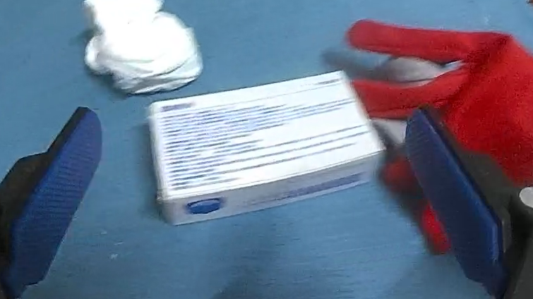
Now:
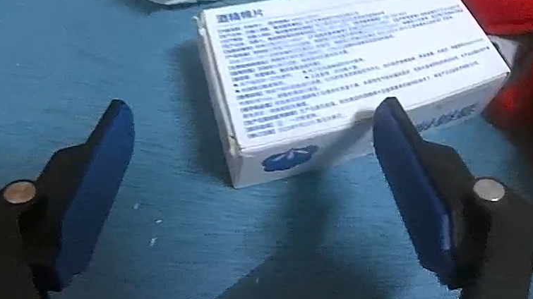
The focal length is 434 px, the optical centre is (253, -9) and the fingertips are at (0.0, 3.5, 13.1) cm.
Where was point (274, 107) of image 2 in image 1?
[191, 171]
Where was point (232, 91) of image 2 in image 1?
[164, 159]
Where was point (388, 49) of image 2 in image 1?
[282, 132]
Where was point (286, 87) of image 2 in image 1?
[202, 158]
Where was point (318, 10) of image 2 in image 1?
[235, 103]
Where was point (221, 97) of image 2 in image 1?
[158, 163]
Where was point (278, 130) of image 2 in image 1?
[192, 186]
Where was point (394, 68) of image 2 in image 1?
[284, 146]
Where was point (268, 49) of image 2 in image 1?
[194, 131]
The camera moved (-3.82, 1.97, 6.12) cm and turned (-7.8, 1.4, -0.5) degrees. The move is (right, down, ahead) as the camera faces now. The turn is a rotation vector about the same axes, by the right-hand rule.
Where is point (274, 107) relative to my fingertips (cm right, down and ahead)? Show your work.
In image 1: (191, 171)
Lens distortion: large, but it has little effect on this depth
Corrected for the turn = (191, 171) rotated by (7.8, -1.4, 0.5) degrees = (182, 105)
Disparity in x = 182 − 274 = -92 px
Pixels from centre = 182 − 253 = -71 px
Depth = (focal length × move right − pixels from centre × move ahead) / disparity = (434 × (-3.82) − (-71) × 6.12) / (-92) = (-1657.88 − (-434.52)) / (-92) = -1223.36 / (-92) = 13.3 cm
Right of the camera = (x − centre x) × depth / focal length = (274 − 253) × 13.3 / 434 = 0.6 cm
Down from the camera = (y − centre y) × depth / focal length = (107 − (-9)) × 13.3 / 434 = 3.6 cm
From the fingertips = (right, down, depth) − fingertips = (0.6, 3.6, 13.3) − (0.0, 3.5, 13.1) = (0.6, 0.1, 0.2) cm
Between the fingers? yes
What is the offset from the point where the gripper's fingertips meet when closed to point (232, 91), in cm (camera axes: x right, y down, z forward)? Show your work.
In image 1: (164, 159)
Lens distortion: too large to triangulate
Depth ≈ 12.7 cm
Right of the camera = (x − centre x) × depth / focal length = (232 − 253) × 12.7 / 434 = -0.6 cm
Down from the camera = (y − centre y) × depth / focal length = (91 − (-9)) × 12.7 / 434 = 2.9 cm
From the fingertips = (right, down, depth) − fingertips = (-0.6, 2.9, 12.7) − (0.0, 3.5, 13.1) = (-0.6, -0.6, -0.4) cm
Between the fingers? yes
